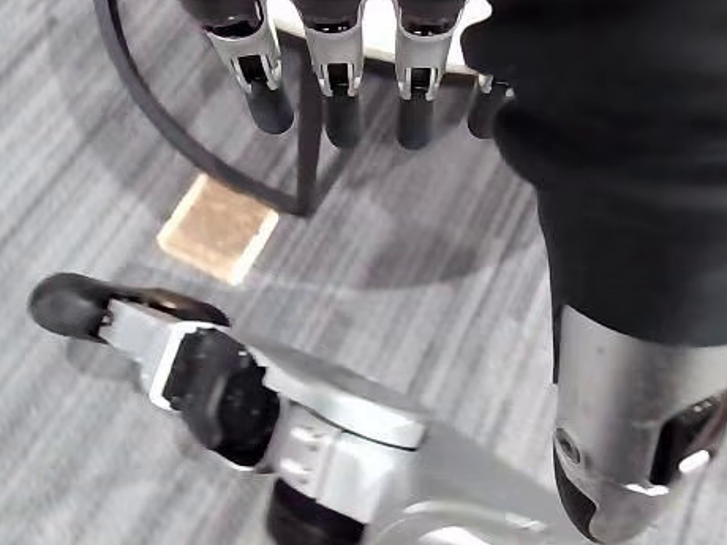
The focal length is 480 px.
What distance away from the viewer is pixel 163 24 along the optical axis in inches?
25.79

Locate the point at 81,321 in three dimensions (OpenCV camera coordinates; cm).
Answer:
(-27.0, 4.6, 48.2)

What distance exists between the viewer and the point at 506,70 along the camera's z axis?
0.064 m

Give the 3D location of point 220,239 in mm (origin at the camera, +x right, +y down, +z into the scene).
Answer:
(-180, -43, 618)

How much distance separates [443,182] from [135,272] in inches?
16.38

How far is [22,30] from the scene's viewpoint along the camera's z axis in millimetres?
631

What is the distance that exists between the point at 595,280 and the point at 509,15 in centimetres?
4.3

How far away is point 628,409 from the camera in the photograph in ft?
0.295

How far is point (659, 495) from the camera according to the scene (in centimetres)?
10.4

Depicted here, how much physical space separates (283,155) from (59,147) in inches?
10.63

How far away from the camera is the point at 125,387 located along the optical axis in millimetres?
580

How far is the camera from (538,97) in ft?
0.205

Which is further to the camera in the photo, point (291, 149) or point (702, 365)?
point (291, 149)

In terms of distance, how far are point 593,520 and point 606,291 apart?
0.074 m

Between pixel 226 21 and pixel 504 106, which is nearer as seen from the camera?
pixel 504 106

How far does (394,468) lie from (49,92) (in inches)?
25.22

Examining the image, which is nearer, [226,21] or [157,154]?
[226,21]

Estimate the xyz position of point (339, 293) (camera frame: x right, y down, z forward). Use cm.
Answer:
(-3.1, 2.6, 62.2)

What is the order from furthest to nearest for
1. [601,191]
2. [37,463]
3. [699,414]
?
[37,463], [699,414], [601,191]

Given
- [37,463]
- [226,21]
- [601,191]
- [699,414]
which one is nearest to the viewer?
[601,191]

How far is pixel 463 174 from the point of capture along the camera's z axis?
676 millimetres

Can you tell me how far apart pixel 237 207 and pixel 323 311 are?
175mm

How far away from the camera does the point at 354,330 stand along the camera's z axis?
61.4cm
